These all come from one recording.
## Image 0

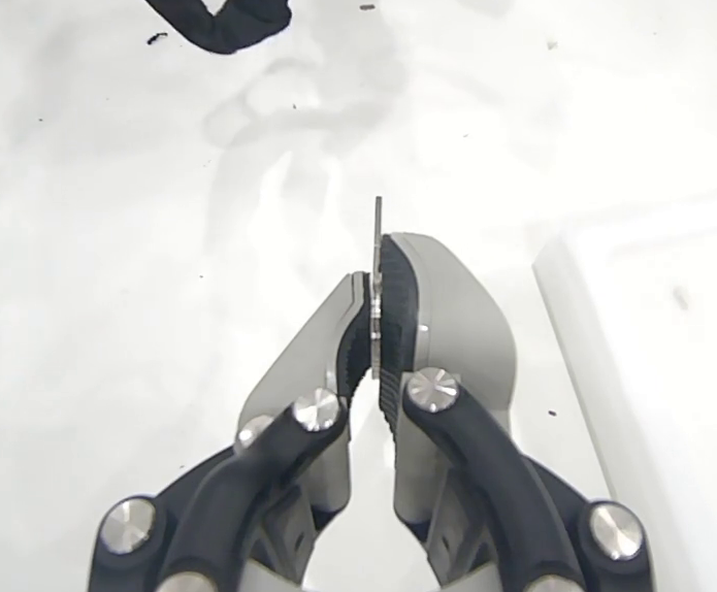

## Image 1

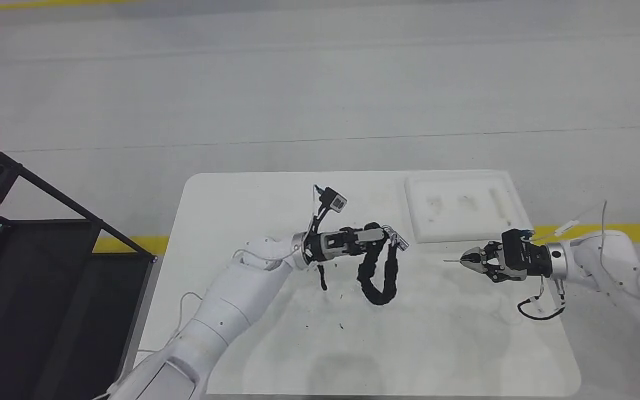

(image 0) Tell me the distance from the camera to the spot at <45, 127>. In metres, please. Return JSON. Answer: {"estimate_m": 0.315}
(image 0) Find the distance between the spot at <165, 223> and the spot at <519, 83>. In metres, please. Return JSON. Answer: {"estimate_m": 0.242}
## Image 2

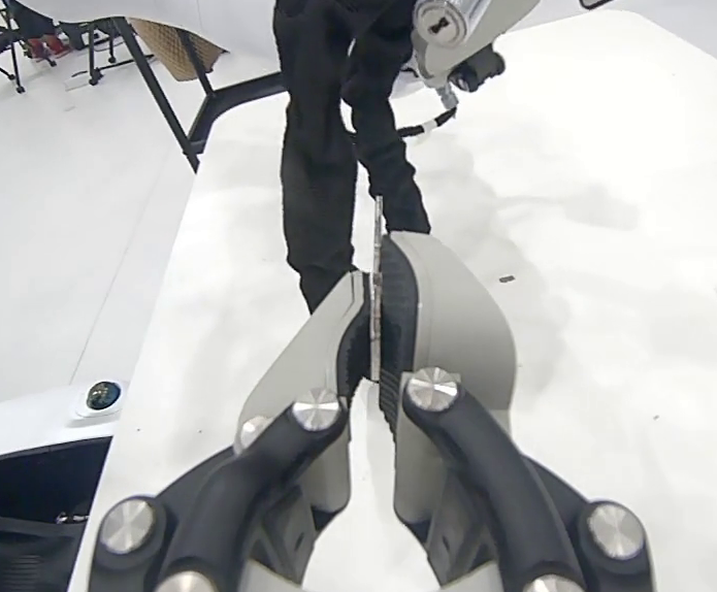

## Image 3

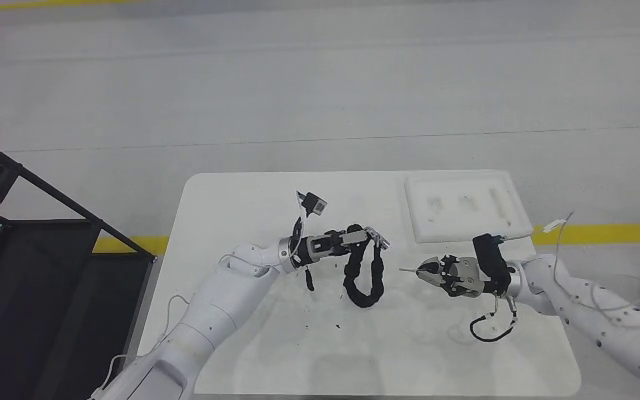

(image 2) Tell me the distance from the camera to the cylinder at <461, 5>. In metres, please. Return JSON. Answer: {"estimate_m": 0.141}
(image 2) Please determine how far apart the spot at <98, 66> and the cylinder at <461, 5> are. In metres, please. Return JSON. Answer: {"estimate_m": 4.592}
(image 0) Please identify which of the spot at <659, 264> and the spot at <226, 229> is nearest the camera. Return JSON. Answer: {"estimate": "spot at <659, 264>"}
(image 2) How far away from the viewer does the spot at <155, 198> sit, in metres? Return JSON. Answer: {"estimate_m": 2.162}
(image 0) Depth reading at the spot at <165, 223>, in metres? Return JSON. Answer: {"estimate_m": 0.285}
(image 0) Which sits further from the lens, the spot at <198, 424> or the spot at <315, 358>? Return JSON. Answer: {"estimate": "spot at <198, 424>"}
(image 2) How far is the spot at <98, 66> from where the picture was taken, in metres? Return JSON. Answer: {"estimate_m": 3.842}
